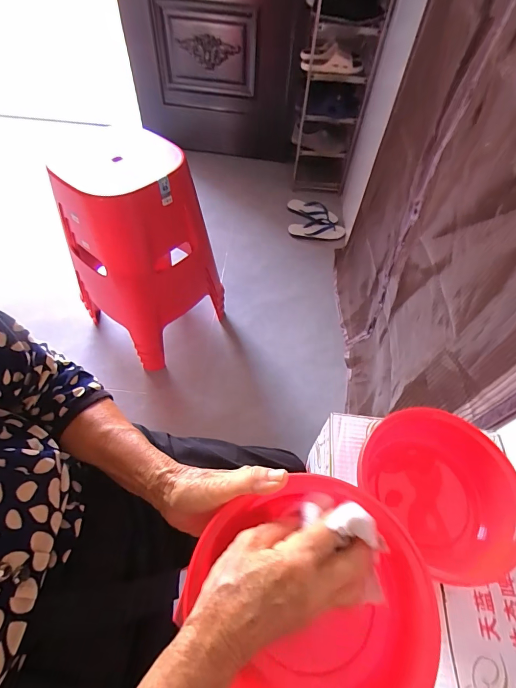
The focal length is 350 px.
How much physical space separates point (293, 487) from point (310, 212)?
1.586m

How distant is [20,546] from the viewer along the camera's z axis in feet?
0.865

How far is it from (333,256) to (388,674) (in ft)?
4.884

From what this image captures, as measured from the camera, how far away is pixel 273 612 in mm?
220

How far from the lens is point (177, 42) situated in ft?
5.187

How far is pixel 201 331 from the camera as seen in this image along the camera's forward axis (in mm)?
1247

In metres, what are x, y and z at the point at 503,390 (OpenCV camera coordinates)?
(0.328, 0.062, 0.471)

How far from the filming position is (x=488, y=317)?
0.518 metres

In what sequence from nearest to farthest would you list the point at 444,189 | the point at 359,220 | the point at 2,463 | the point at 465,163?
the point at 2,463 → the point at 465,163 → the point at 444,189 → the point at 359,220

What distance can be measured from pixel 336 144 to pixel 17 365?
68.32 inches

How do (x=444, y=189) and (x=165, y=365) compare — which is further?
(x=165, y=365)

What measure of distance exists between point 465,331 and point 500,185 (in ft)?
0.721

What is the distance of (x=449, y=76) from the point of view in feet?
2.513

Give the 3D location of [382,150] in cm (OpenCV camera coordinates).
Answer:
(44.7, -69.8, 127.2)

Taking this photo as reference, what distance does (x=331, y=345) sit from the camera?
4.180ft

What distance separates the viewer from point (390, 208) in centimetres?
118.6

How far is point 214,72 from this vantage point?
1684 mm

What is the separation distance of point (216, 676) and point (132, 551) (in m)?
0.200

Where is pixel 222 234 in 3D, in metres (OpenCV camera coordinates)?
(-0.161, -0.498, 1.599)

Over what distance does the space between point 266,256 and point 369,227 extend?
44.0 cm

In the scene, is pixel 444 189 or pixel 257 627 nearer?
pixel 257 627

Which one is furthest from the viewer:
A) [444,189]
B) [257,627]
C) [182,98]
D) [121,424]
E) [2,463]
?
[182,98]

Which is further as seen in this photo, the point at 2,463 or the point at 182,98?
the point at 182,98
